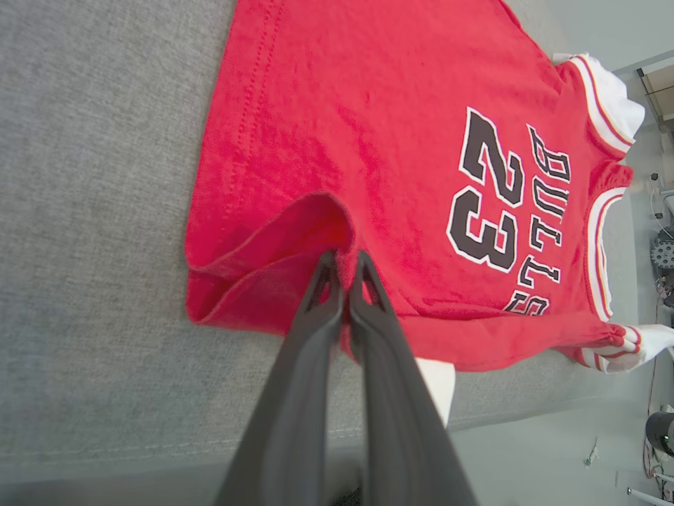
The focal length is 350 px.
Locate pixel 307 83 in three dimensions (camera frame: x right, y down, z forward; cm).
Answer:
(-1.2, -7.0, 14.0)

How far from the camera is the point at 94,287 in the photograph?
0.108m

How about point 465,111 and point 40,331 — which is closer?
point 40,331

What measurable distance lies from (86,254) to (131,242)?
1.3cm

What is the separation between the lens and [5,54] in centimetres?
8.7

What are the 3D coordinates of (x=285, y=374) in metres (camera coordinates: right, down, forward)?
(-0.009, 0.022, 0.064)

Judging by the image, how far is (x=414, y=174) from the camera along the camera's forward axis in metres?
0.187

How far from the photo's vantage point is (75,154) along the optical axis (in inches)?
3.91

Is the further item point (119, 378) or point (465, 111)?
point (465, 111)

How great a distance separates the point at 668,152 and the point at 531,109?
400.8 cm

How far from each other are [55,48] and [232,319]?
10.2cm

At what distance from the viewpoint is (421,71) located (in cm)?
18.2

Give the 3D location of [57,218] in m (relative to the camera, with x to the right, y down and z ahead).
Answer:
(-0.083, -0.010, 0.099)

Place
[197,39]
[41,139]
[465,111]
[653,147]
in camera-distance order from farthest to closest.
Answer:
[653,147] > [465,111] > [197,39] > [41,139]

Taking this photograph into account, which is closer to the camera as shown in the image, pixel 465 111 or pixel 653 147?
pixel 465 111

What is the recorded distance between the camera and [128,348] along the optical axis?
0.386 feet

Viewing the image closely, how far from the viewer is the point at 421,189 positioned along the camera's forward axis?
0.624ft

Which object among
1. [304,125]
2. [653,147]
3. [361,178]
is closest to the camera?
[304,125]

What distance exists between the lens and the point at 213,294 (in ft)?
0.417

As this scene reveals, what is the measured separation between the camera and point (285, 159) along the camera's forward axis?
136 millimetres

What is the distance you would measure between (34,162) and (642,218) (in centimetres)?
302.5

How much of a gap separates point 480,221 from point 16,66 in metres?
0.224
